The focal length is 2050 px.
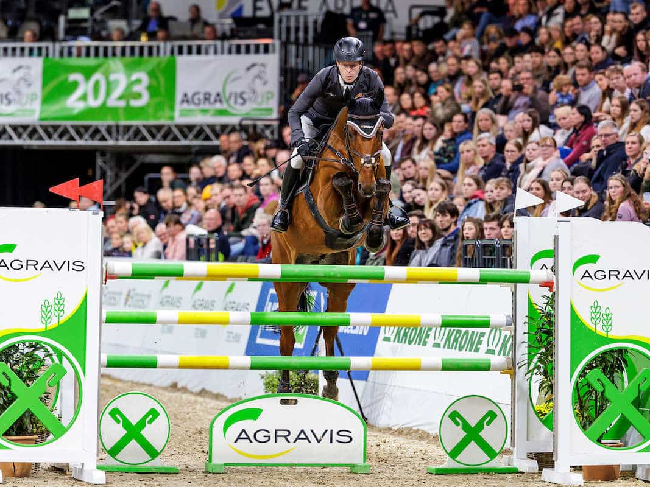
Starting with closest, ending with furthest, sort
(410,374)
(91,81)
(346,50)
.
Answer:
1. (346,50)
2. (410,374)
3. (91,81)

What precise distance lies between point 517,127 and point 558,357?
10.7m

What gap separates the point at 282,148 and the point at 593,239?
18.7 m

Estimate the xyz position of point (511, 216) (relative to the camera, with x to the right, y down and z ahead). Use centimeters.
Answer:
(151, -22, 1660)

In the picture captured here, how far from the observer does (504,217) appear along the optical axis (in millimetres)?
16948

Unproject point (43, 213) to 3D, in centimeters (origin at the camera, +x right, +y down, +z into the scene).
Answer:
(-139, -15, 1012)

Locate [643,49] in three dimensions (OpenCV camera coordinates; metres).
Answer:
(3.20, -1.96, 20.62)

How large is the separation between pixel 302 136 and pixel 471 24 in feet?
49.1

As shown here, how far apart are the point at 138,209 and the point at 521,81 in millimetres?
9387

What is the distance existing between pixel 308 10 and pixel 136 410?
86.0 ft

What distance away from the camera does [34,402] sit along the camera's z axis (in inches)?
398

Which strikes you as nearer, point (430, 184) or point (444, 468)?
point (444, 468)

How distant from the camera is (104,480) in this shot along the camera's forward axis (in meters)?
10.1

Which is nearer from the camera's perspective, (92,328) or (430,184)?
(92,328)

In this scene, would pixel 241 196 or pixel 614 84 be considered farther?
pixel 241 196

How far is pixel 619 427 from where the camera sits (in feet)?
36.4

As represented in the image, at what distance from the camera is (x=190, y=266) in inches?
413

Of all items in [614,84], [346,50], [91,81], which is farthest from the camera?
[91,81]

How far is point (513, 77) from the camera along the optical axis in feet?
78.8

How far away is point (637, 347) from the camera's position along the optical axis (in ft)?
35.8

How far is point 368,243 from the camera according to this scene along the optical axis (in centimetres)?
1325

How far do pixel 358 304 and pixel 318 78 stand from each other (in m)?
4.23

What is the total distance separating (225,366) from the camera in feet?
34.7
